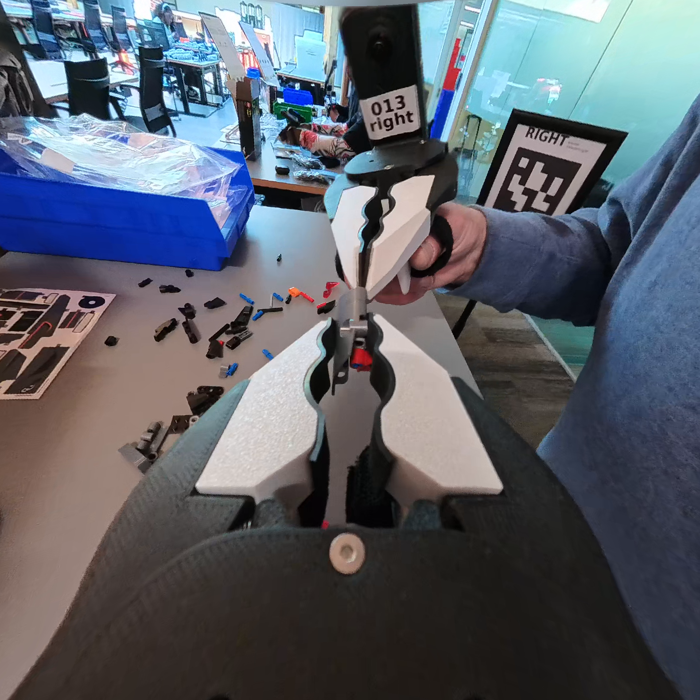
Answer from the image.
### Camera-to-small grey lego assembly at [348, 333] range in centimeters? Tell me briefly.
The depth is 12.9 cm.

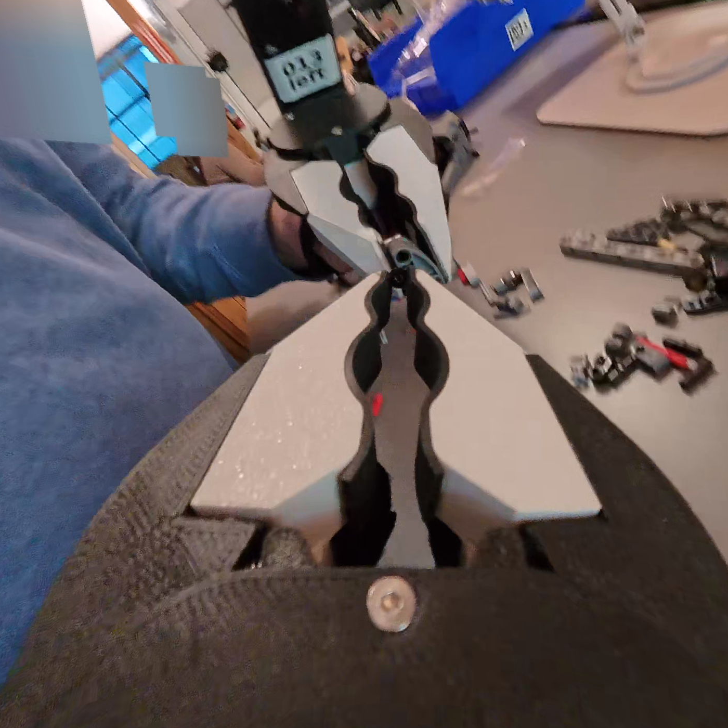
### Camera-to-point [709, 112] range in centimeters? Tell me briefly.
The depth is 25.5 cm.

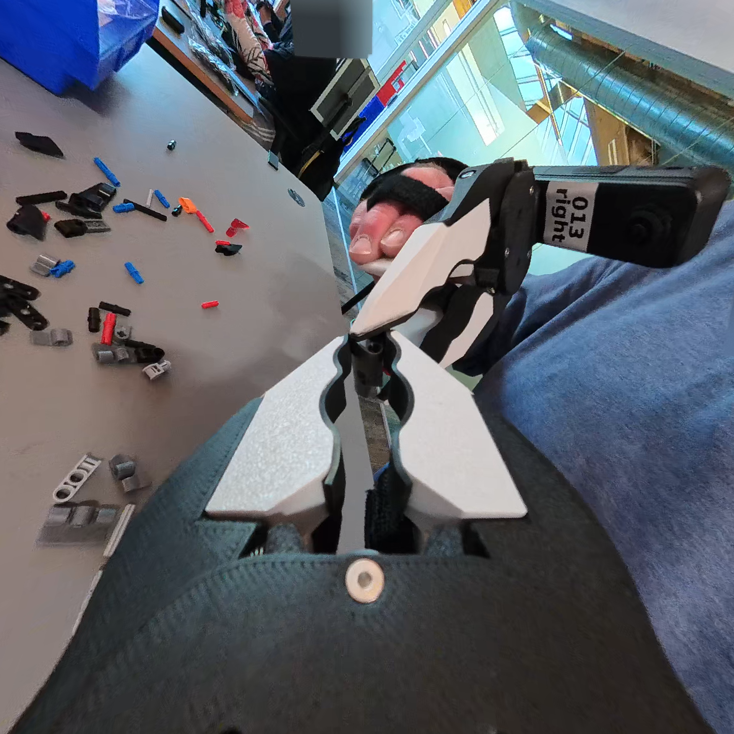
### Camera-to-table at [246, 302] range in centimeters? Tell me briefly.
The depth is 30.6 cm.

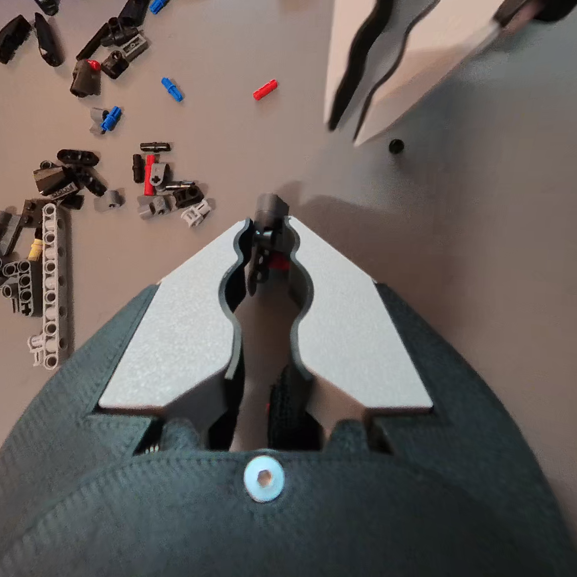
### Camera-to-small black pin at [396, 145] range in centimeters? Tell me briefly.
The depth is 17.2 cm.

